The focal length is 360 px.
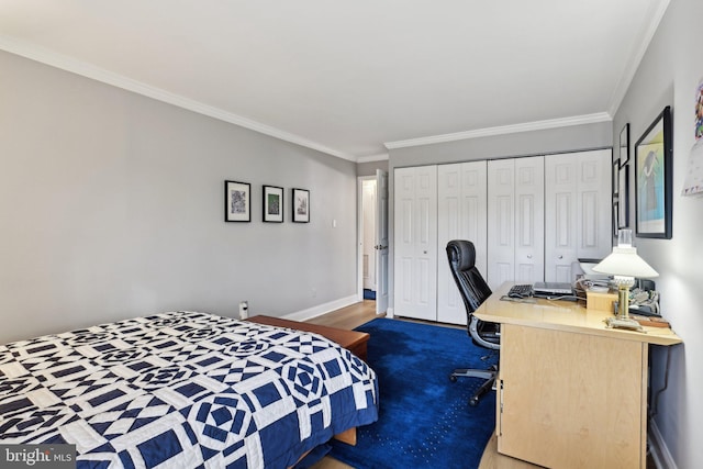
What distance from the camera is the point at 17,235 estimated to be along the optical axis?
225 centimetres

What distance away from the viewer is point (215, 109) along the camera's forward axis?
3428 millimetres

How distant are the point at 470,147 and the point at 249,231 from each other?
274 cm

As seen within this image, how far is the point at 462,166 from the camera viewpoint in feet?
14.1

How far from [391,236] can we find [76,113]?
3543 millimetres

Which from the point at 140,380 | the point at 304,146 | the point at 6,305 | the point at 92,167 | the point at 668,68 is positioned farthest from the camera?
the point at 304,146

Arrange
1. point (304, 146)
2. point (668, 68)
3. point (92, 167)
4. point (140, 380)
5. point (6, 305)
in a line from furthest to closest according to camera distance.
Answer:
point (304, 146), point (92, 167), point (6, 305), point (668, 68), point (140, 380)

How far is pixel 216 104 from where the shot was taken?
10.9 ft

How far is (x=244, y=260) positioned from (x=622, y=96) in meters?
3.76

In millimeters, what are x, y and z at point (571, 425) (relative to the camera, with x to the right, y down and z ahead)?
(1056, 916, 1708)

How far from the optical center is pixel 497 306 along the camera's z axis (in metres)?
2.10

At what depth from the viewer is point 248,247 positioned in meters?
3.85

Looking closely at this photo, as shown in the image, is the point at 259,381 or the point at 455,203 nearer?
the point at 259,381

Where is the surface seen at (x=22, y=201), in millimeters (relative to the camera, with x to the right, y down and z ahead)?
(-2095, -210, 2270)

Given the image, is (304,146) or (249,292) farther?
(304,146)

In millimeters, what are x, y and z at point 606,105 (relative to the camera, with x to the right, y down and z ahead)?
(2396, -1206, 3344)

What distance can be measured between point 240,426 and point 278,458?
0.75 ft

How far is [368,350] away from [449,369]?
0.83 metres

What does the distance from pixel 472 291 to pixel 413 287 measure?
2.16 metres

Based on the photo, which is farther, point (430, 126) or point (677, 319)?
point (430, 126)

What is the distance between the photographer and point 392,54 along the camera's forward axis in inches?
93.0

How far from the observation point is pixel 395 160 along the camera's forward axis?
15.6 feet

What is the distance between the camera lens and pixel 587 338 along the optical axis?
5.49 feet
